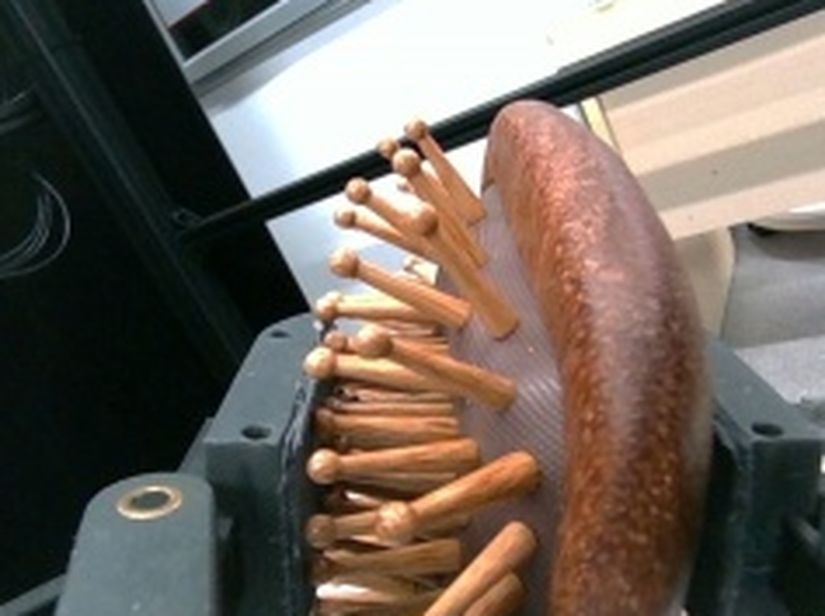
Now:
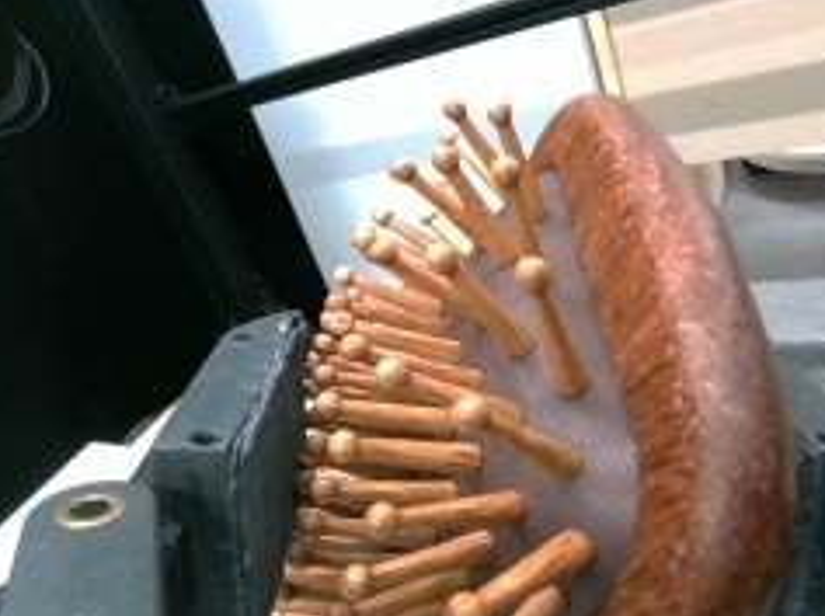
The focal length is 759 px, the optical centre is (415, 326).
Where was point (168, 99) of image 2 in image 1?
[185, 222]
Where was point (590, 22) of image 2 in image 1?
[585, 109]
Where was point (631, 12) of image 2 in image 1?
[625, 95]
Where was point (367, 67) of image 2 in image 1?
[377, 172]
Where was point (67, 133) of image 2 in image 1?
[89, 265]
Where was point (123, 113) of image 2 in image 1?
[142, 240]
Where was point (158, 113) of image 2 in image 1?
[175, 236]
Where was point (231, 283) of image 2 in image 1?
hidden
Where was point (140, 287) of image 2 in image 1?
[168, 408]
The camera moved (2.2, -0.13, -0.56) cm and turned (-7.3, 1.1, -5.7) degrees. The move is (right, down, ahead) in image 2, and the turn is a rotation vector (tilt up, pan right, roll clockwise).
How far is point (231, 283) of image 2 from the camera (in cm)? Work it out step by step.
In image 1: hidden, so can't triangulate
Estimated depth ≈ 147.8 cm
